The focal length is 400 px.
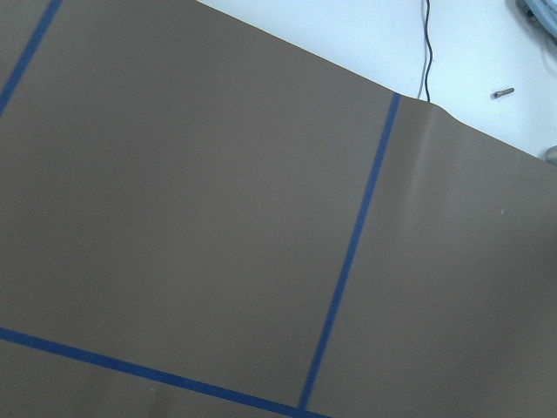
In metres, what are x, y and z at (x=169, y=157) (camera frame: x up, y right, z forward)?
(0.058, -0.118, 0.434)

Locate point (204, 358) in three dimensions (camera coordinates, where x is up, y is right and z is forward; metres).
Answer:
(-0.153, -0.078, 0.421)

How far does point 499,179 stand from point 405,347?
25.8 cm

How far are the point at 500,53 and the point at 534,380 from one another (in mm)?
528

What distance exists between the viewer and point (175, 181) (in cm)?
43.3

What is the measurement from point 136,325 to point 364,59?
19.55 inches

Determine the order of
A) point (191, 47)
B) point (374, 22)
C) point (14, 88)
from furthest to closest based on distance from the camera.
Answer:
point (374, 22) > point (191, 47) > point (14, 88)

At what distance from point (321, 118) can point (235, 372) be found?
0.993ft

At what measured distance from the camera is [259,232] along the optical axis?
0.45m

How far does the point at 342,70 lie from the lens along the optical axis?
50.0 cm

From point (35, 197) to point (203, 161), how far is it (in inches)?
6.62

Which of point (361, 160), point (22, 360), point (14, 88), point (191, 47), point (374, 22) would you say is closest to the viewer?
point (22, 360)

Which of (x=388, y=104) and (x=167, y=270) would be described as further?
(x=388, y=104)

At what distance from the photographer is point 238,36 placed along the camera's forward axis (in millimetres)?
470

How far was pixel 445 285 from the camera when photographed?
0.51 metres

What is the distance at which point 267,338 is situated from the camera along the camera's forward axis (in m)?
0.44

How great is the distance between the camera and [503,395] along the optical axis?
508 mm

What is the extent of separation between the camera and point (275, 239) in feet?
1.49

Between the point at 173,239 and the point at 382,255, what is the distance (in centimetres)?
24.4

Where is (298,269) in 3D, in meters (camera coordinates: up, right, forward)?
(-0.066, 0.023, 0.458)

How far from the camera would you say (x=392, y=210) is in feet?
1.63

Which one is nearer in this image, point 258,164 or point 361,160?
point 258,164

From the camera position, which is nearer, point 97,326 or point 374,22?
point 97,326
